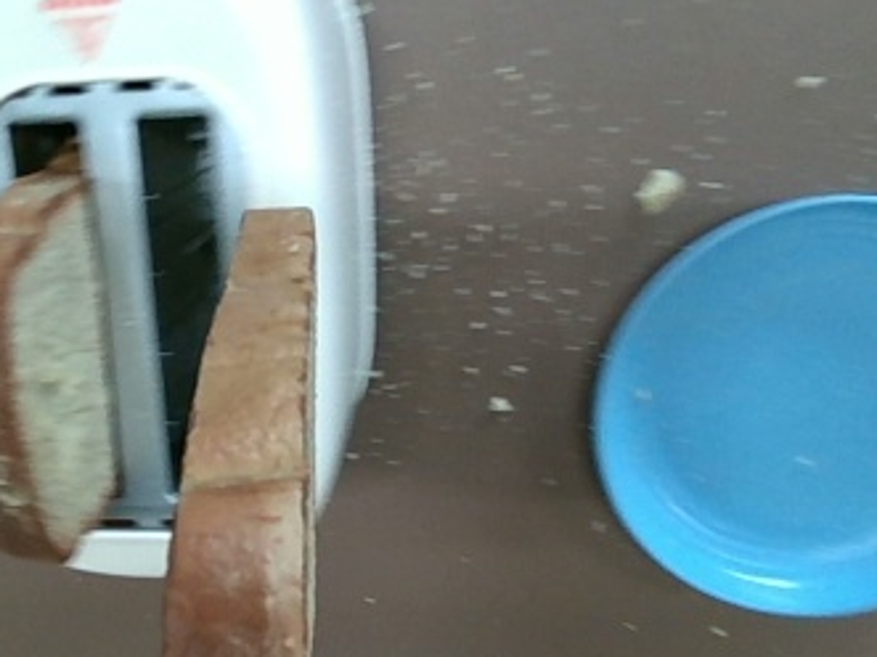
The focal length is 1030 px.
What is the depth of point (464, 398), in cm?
49.3
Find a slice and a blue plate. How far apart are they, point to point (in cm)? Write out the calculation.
Slice: pixel (30, 374), depth ≈ 27.8 cm
Blue plate: pixel (835, 388), depth ≈ 46.4 cm
Gap across the image ≈ 31.7 cm
Depth gap = 46.4 - 27.8 = 18.6 cm
Total distance = sqrt(gap across the image^2 + depth gap^2) = sqrt(31.7^2 + 18.6^2) = 36.8 cm
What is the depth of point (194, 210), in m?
0.333
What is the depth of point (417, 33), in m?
0.447
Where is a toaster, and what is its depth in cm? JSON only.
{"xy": [170, 38], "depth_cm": 30.2}
